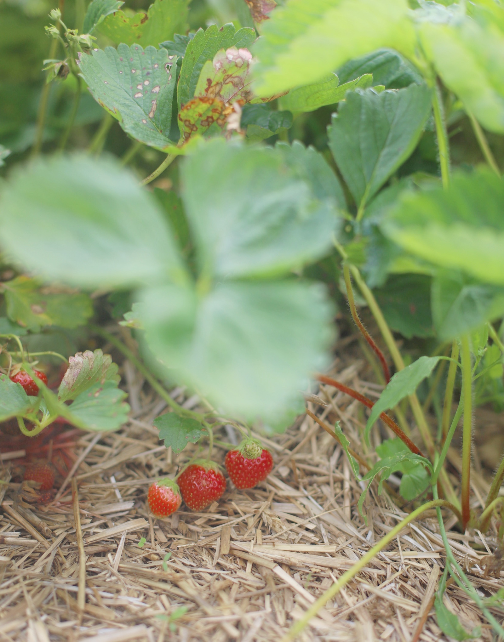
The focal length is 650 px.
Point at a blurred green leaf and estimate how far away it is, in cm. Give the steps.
Pixel: (252, 212)
Edges: (183, 169), (322, 254)
Size in pixels = sqrt((322 - 183)**2 + (254 - 169)**2) = 163 px
Physical size ~ 6.2 cm
Depth = focal length * physical size / size in pixels = 650 * 6.2 / 163 = 24.7 cm
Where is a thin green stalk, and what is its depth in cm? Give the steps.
Pixel: (466, 427)
Edges: (464, 529), (466, 334)
Size in pixels = sqrt((466 - 464)**2 + (529 - 334)**2) = 195 px
Physical size ~ 9.9 cm
Depth = focal length * physical size / size in pixels = 650 * 9.9 / 195 = 33.0 cm
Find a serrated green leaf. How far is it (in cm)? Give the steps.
Pixel: (241, 341)
Edges: (146, 333), (325, 347)
Size in pixels = sqrt((325 - 146)**2 + (347 - 333)**2) = 180 px
Physical size ~ 6.3 cm
Depth = focal length * physical size / size in pixels = 650 * 6.3 / 180 = 22.8 cm
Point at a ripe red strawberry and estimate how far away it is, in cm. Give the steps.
Pixel: (202, 484)
Edges: (191, 508), (211, 462)
Size in pixels = sqrt((211 - 191)**2 + (508 - 462)**2) = 50 px
Physical size ~ 2.8 cm
Depth = focal length * physical size / size in pixels = 650 * 2.8 / 50 = 36.4 cm
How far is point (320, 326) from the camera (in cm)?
22.8
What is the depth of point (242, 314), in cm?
23.1
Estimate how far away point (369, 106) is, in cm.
29.9
